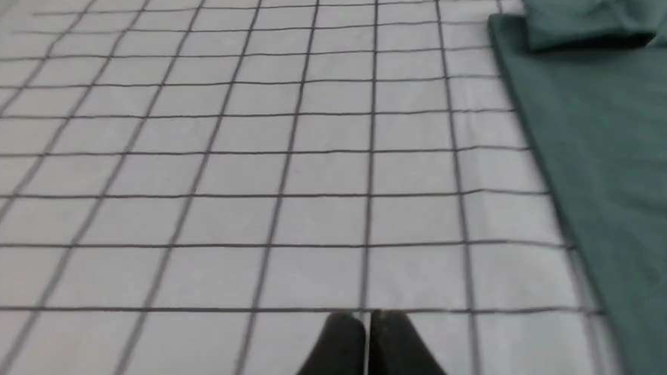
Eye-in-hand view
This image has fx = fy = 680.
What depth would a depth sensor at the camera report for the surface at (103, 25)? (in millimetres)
535 millimetres.
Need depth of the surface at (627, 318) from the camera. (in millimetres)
281 millimetres.
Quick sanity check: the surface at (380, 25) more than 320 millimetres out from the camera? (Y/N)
Y.
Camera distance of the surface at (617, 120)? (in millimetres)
388 millimetres.
